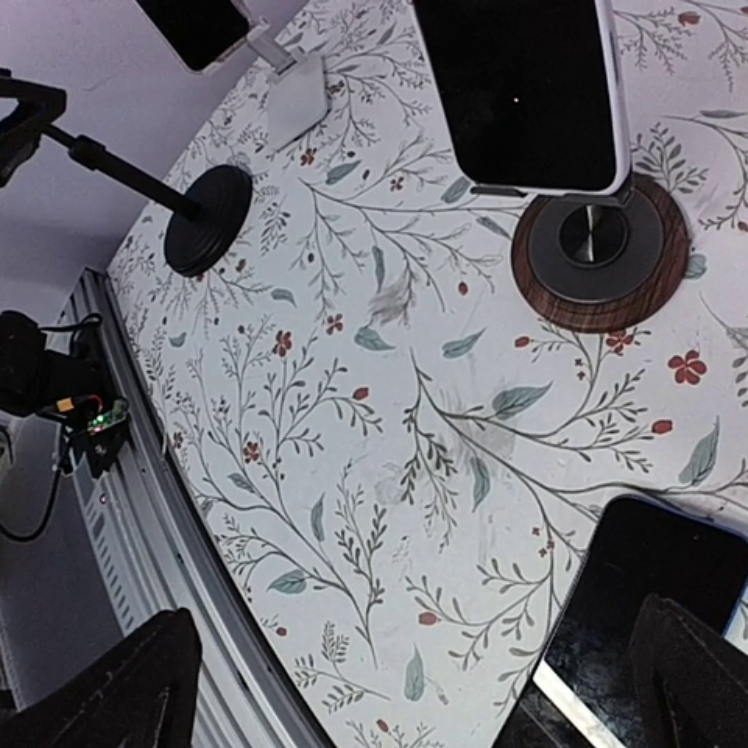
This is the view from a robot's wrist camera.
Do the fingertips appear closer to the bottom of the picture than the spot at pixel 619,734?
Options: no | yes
no
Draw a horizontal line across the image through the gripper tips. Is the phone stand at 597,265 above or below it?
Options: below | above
above
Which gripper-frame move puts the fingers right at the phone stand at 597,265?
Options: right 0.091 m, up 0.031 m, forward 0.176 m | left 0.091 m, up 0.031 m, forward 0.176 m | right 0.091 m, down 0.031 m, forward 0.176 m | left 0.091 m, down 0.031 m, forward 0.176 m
right 0.091 m, up 0.031 m, forward 0.176 m
